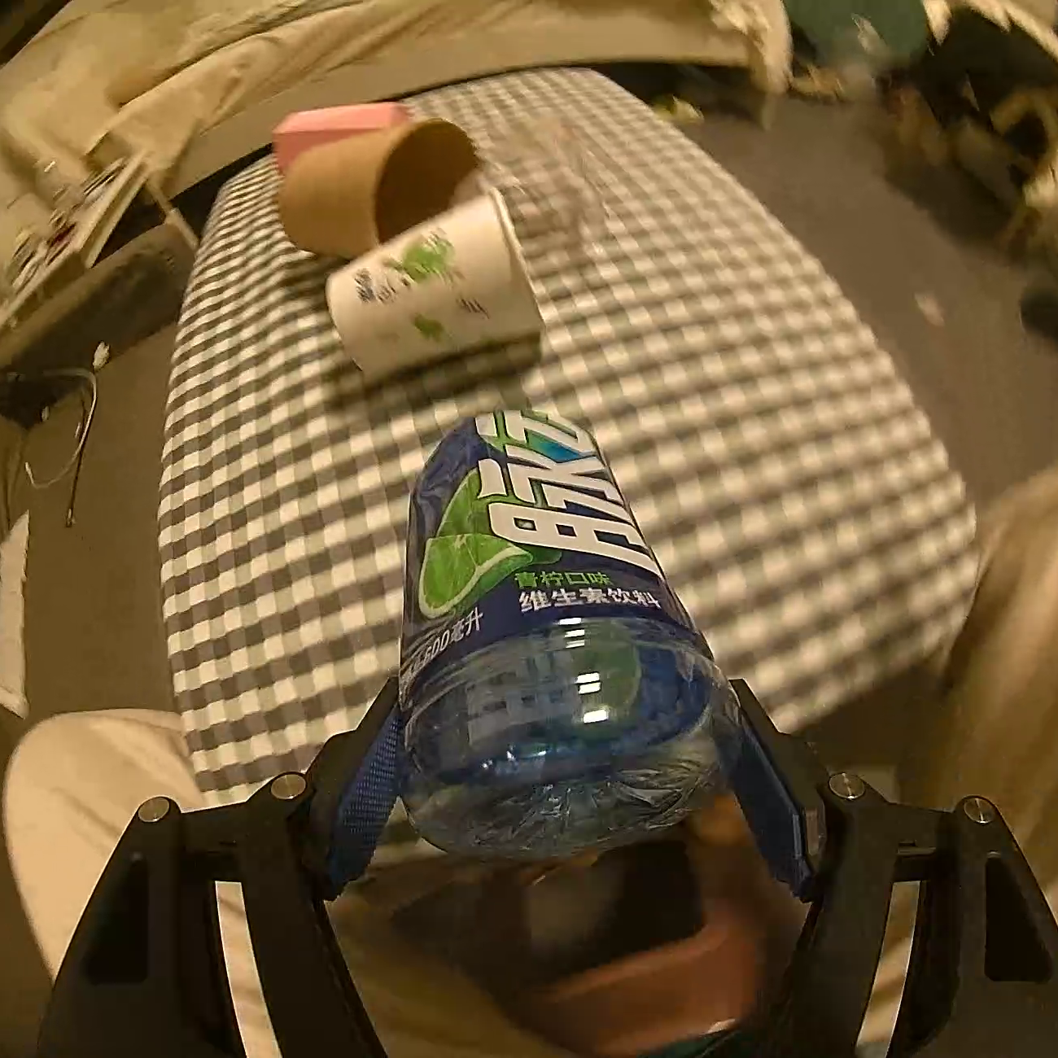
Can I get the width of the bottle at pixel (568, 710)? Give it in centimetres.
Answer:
6.4 cm
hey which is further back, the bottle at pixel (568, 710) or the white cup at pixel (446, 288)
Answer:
The white cup
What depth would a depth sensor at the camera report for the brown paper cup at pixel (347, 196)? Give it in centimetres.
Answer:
17.1 cm
